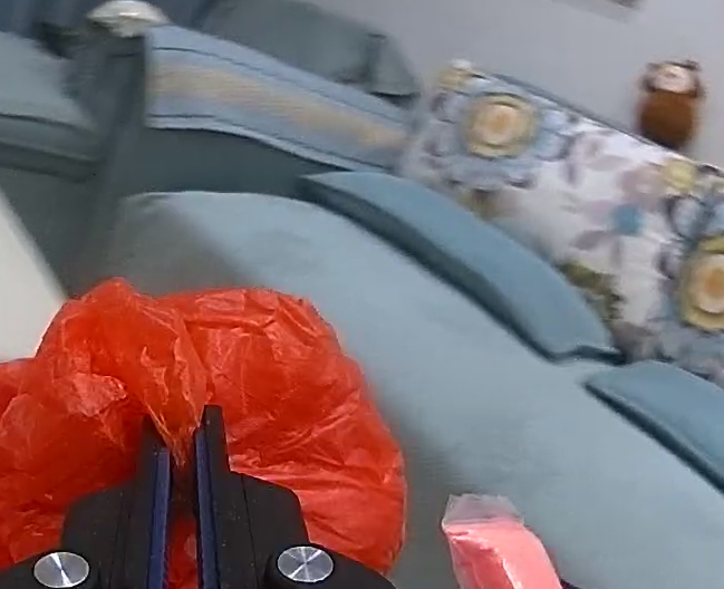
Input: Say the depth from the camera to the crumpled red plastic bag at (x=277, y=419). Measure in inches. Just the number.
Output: 5.4
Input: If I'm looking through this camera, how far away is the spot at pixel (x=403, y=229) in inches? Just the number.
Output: 48.6
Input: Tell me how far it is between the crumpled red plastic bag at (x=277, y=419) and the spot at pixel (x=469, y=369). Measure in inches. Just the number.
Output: 30.8
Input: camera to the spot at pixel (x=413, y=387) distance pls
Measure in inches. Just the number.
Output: 31.7
